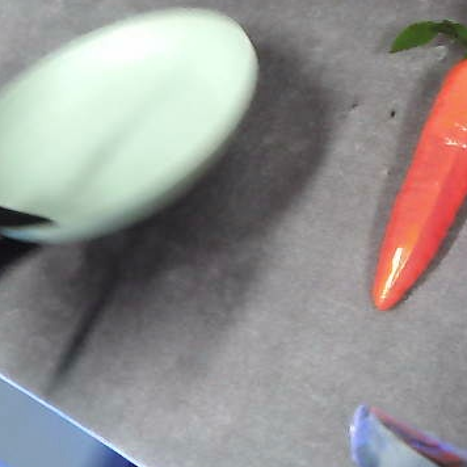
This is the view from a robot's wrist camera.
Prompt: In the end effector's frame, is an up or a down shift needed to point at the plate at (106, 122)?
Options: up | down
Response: up

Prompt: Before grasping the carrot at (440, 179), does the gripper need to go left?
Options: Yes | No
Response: No

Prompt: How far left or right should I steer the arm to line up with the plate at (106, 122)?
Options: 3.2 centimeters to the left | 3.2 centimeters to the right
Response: 3.2 centimeters to the left

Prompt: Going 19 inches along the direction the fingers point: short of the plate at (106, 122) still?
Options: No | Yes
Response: No

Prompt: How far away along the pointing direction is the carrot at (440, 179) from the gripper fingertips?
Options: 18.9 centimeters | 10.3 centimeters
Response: 18.9 centimeters

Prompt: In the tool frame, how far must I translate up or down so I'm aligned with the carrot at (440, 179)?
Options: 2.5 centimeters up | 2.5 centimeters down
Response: 2.5 centimeters up

